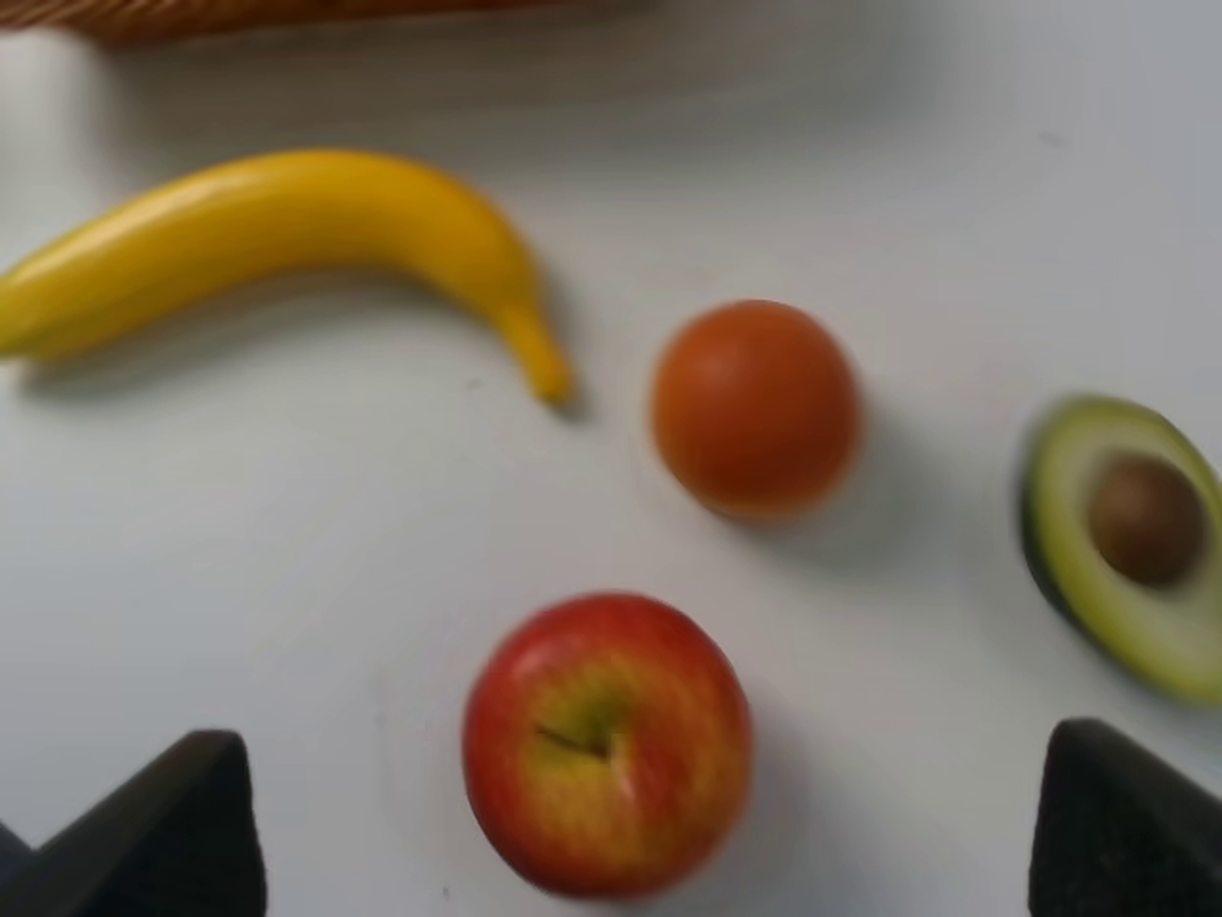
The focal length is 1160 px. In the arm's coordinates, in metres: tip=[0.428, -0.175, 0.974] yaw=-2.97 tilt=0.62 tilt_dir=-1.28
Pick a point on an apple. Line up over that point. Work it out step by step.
Apple: at (608, 717)
Where the gripper would land: (654, 729)
Error right in the picture ≈ -0.012 m
Error up in the picture ≈ 0.003 m
Picture right, in the arm's axes = (cos(yaw), sin(yaw)) = (cos(-2.97), sin(-2.97)) = (-0.985, -0.171)
Picture up, in the arm's axes = (-sin(yaw), cos(yaw)) = (0.171, -0.985)
Move = error right × picture right + error up × picture up = -0.012 × (-0.985, -0.171) + 0.003 × (0.171, -0.985) = (0.012, -0.001) m
Target = tip + move = (0.428, -0.175) + (0.012, -0.001) = (0.440, -0.176) m
Distance to move = √(0.012² + (-0.001)²) = 0.012 m
Lined up before moving (within 0.02 m)? 0.012 < 0.02, so yes
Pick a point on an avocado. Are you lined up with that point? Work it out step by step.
Avocado: at (1117, 495)
Where the gripper would land: (654, 729)
Error right in the picture ≈ 0.134 m
Error up in the picture ≈ 0.066 m
Picture right, in the arm's axes = (cos(yaw), sin(yaw)) = (cos(-2.97), sin(-2.97)) = (-0.985, -0.171)
Picture up, in the arm's axes = (-sin(yaw), cos(yaw)) = (0.171, -0.985)
Move = error right × picture right + error up × picture up = 0.134 × (-0.985, -0.171) + 0.066 × (0.171, -0.985) = (-0.121, -0.088) m
Target = tip + move = (0.428, -0.175) + (-0.121, -0.088) = (0.307, -0.263) m
Distance to move = √((-0.121)² + (-0.088)²) = 0.150 m
Lined up (within 0.02 m)? 0.150 ≥ 0.02, so no
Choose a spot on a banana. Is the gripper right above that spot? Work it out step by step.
Banana: at (222, 228)
Where the gripper would land: (654, 729)
Error right in the picture ≈ -0.141 m
Error up in the picture ≈ 0.159 m
Picture right, in the arm's axes = (cos(yaw), sin(yaw)) = (cos(-2.97), sin(-2.97)) = (-0.985, -0.171)
Picture up, in the arm's axes = (-sin(yaw), cos(yaw)) = (0.171, -0.985)
Move = error right × picture right + error up × picture up = -0.141 × (-0.985, -0.171) + 0.159 × (0.171, -0.985) = (0.166, -0.133) m
Target = tip + move = (0.428, -0.175) + (0.166, -0.133) = (0.594, -0.308) m
Distance to move = √(0.166² + (-0.133)²) = 0.213 m
Lined up (within 0.02 m)? 0.213 ≥ 0.02, so no
